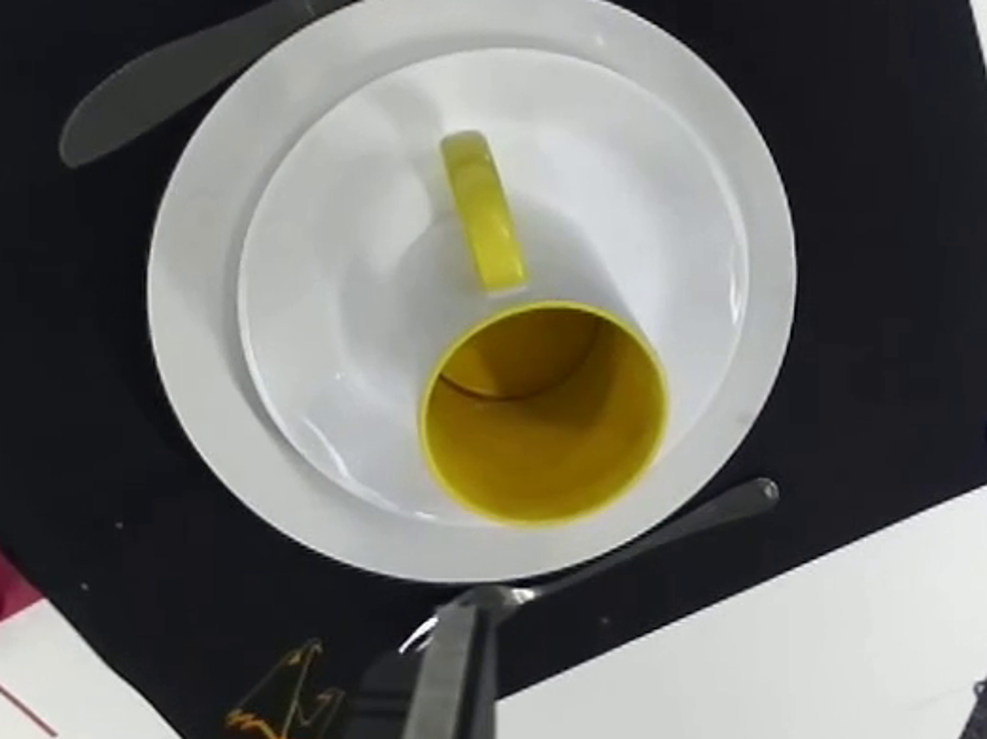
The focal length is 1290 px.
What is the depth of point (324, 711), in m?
0.609
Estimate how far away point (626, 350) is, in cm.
46.3
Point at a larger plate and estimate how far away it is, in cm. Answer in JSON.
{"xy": [418, 23], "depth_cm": 42.8}
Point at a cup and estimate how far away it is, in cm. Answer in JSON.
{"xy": [543, 392], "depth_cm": 50.9}
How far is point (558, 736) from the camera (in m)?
0.643
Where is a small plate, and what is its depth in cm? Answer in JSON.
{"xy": [350, 259], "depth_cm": 47.5}
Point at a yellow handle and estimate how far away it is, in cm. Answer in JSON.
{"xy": [467, 161], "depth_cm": 43.4}
